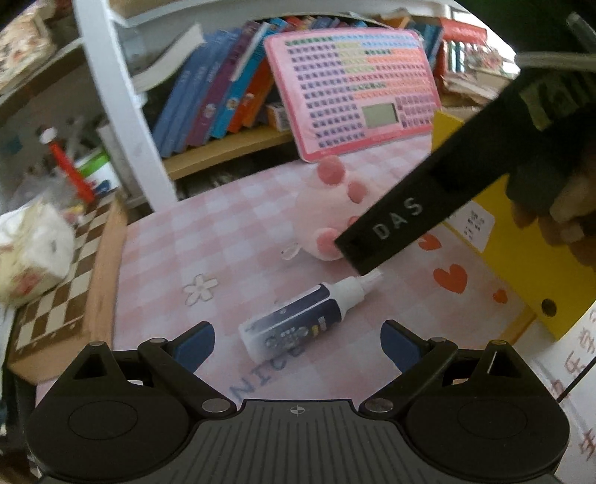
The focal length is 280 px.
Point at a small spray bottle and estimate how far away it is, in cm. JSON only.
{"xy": [311, 313], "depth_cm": 18.8}
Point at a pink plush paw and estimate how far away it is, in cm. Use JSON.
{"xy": [330, 170], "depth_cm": 21.5}
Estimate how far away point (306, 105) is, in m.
0.368
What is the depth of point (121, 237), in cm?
32.9
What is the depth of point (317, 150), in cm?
39.5
